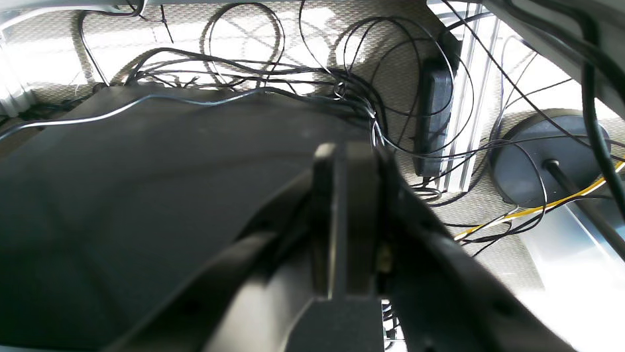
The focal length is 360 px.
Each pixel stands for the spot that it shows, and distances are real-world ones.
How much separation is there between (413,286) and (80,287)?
322mm

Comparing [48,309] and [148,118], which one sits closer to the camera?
[48,309]

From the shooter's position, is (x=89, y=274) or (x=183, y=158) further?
(x=183, y=158)

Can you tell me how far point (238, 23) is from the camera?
0.599 m

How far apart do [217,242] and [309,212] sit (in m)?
0.271

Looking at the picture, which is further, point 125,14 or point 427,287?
point 125,14

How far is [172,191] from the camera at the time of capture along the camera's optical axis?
0.417 m

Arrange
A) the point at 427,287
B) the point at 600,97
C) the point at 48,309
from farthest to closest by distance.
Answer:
the point at 48,309
the point at 600,97
the point at 427,287

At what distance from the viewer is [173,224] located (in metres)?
0.371

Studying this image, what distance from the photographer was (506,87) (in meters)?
0.574

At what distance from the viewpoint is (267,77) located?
25.16 inches

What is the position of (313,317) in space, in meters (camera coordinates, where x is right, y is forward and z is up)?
(0.002, 0.275, -0.109)

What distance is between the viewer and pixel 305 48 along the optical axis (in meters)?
0.607

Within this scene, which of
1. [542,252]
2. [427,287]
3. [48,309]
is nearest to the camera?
[427,287]

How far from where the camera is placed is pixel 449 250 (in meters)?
0.074

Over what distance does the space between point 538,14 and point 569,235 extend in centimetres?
59.2

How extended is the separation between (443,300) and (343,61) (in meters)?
0.581

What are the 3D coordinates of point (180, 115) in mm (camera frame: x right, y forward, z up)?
(-197, 574, 91)

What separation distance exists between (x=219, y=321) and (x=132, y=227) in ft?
1.144

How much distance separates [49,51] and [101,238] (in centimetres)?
47.9

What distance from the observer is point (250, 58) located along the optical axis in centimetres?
63.0

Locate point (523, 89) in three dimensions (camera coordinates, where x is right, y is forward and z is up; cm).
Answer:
(35.5, 57.6, 14.7)

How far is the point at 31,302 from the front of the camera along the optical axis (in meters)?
0.307
